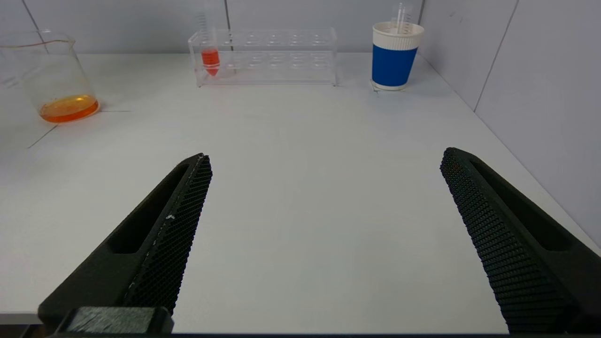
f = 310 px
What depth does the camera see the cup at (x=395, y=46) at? Its depth is about 44.9 cm.
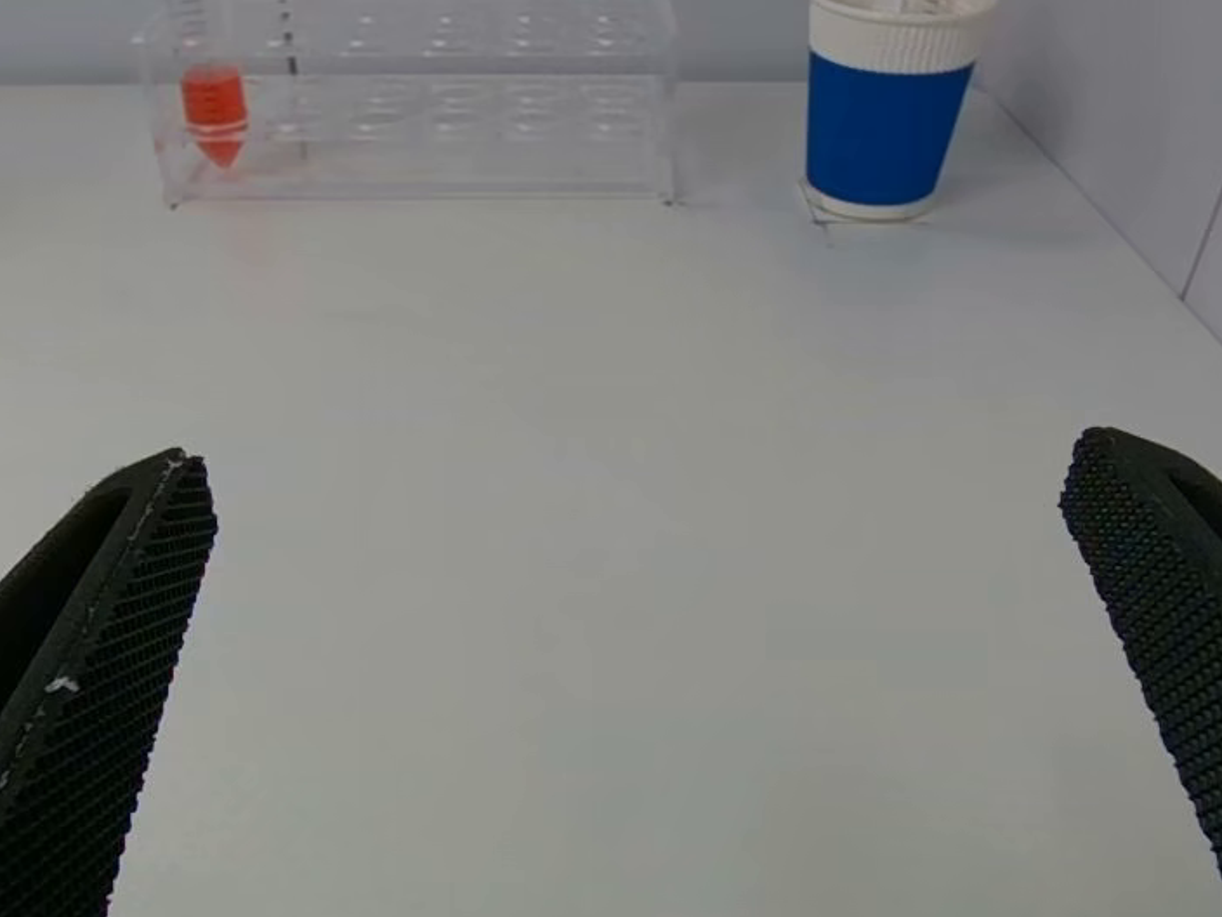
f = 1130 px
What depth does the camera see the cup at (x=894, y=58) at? Its depth is about 45.3 cm.
